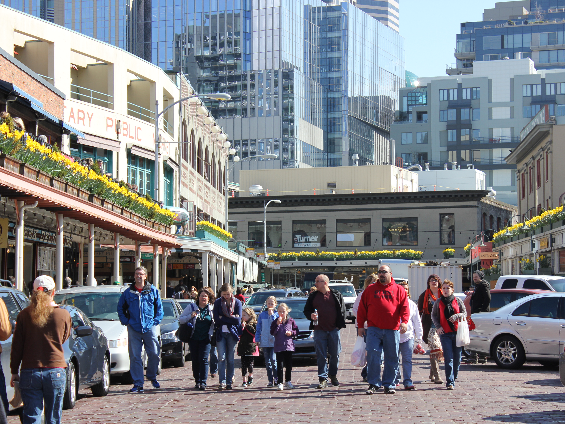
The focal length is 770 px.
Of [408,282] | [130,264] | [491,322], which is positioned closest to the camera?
[491,322]

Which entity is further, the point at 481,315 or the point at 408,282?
the point at 408,282

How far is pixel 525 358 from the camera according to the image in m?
15.4

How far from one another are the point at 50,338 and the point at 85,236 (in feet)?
71.6

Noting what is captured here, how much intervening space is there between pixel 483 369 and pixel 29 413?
10.7m

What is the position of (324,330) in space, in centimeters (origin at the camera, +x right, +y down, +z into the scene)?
(69, 193, 1260)

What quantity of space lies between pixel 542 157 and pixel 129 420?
48192 millimetres

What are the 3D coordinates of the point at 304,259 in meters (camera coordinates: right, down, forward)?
(2.20, 4.77, 78.32)

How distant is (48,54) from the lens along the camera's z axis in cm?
3267

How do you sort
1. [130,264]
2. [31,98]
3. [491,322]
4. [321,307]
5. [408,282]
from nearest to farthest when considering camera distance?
[321,307] → [491,322] → [31,98] → [408,282] → [130,264]

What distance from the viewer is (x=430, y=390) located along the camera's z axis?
12183 millimetres

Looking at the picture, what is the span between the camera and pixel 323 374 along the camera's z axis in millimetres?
12587

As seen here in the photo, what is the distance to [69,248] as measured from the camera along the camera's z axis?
104ft

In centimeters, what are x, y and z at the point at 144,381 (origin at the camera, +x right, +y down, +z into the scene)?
(-256, 316, 1442)

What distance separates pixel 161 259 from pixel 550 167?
25785 millimetres

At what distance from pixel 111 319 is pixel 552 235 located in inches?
964

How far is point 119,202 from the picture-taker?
24.5 meters

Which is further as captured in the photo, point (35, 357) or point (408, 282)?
point (408, 282)

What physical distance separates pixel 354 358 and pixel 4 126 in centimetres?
848

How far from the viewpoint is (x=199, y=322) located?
13.1 metres

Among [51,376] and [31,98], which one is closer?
[51,376]

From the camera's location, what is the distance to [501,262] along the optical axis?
48330 millimetres

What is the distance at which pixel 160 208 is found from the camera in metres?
30.4
